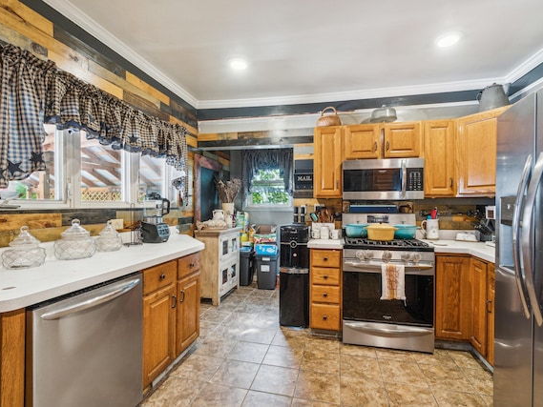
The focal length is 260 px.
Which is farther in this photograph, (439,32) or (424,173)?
(424,173)

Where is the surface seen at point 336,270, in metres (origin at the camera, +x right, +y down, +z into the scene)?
(0.65, 0.66, 2.51)

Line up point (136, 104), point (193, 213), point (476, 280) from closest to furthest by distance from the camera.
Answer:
point (476, 280)
point (136, 104)
point (193, 213)

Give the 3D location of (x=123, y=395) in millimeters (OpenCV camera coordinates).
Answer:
(-843, 1098, 1511)

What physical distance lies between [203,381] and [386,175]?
253cm

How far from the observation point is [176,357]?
202cm

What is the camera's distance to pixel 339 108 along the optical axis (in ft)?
10.5

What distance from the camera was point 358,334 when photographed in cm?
237

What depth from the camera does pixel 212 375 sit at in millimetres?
1981

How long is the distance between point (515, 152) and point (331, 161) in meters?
1.83

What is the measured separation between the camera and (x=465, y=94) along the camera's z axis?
2.82 meters

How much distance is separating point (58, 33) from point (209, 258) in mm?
2545

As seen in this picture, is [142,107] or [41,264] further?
[142,107]

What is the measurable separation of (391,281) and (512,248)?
131 centimetres

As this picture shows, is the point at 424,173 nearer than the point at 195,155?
Yes

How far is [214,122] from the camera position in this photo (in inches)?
142

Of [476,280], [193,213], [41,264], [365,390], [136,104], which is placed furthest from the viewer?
[193,213]

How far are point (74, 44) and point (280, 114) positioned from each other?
6.92ft

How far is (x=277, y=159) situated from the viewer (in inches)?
187

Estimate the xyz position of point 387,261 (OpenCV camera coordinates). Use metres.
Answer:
(1.09, 0.54, 2.32)

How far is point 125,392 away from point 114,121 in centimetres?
189

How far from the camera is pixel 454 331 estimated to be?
7.35 ft

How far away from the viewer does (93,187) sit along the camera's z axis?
219 centimetres
